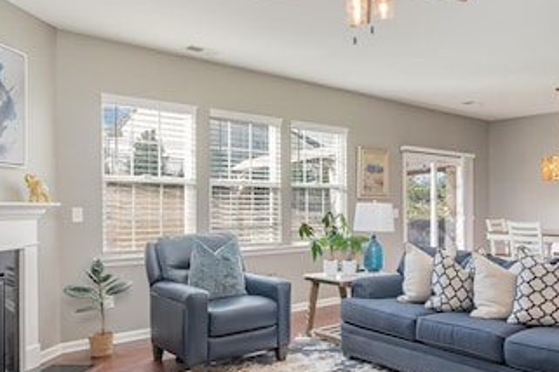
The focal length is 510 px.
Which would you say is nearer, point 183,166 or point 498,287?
point 498,287

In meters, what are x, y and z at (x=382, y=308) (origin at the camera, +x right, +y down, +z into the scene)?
(0.75, 0.89, 3.58)

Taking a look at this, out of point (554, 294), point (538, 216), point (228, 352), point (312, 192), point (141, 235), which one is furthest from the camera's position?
point (538, 216)

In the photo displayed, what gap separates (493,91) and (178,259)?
171 inches

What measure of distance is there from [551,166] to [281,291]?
3.93 m

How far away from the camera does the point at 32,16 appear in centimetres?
435

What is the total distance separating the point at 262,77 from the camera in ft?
18.8

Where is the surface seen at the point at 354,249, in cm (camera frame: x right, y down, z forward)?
(69, 57, 451)

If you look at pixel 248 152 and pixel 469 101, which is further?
pixel 469 101

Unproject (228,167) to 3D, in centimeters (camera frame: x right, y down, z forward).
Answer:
(-48, -18, 553)

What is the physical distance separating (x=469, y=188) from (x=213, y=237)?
5087mm

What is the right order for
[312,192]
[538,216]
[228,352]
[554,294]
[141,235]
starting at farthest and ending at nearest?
[538,216], [312,192], [141,235], [228,352], [554,294]

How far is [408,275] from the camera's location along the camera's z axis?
376 cm

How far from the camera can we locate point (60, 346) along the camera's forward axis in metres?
4.50

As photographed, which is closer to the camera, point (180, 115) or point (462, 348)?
point (462, 348)

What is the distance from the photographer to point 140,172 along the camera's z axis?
5.03 m

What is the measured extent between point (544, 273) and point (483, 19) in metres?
2.04

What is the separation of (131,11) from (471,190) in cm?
588

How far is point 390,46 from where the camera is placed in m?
4.60

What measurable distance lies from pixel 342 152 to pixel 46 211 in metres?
3.38

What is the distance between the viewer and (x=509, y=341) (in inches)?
106

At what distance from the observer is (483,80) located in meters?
5.67

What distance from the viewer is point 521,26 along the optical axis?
12.8ft
